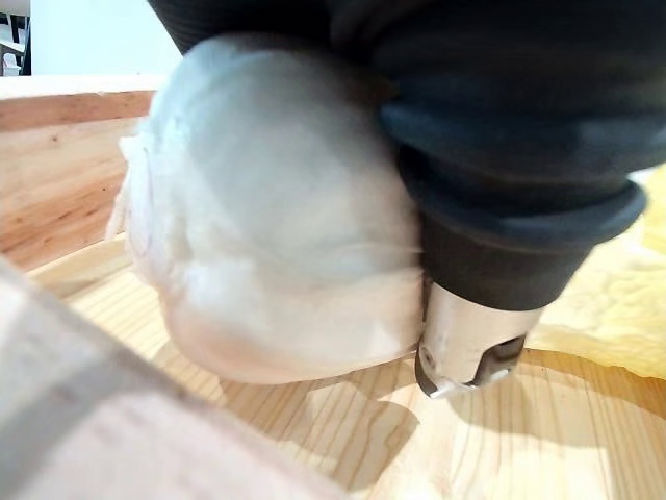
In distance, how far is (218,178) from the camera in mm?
83

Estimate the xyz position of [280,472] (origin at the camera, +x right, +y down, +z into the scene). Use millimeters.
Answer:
(-16, 54, 80)

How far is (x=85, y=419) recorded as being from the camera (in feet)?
0.247

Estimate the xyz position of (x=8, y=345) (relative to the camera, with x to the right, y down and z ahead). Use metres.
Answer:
(-0.089, 0.023, 0.083)

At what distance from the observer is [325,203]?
0.270 ft

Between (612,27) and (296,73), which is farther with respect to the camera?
(296,73)

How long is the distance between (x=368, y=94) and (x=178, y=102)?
1.94 inches

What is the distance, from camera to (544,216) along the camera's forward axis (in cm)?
6.4

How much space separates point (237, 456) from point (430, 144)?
0.274ft

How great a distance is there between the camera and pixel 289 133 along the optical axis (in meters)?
0.079

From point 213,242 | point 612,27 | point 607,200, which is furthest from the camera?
point 213,242

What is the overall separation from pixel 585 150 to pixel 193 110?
0.085m

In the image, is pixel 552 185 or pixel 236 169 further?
pixel 236 169

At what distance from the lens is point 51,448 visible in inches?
2.68

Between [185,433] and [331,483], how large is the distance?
0.051 metres

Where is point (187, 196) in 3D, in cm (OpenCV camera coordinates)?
(-4.3, -1.7, 8.7)

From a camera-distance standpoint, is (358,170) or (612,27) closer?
(612,27)

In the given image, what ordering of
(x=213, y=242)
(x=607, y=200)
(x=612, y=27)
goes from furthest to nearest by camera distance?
(x=213, y=242), (x=607, y=200), (x=612, y=27)

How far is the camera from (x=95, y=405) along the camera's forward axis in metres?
0.078

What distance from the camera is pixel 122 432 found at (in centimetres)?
7.6

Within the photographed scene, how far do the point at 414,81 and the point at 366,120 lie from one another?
0.019 meters

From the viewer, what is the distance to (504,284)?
75 millimetres
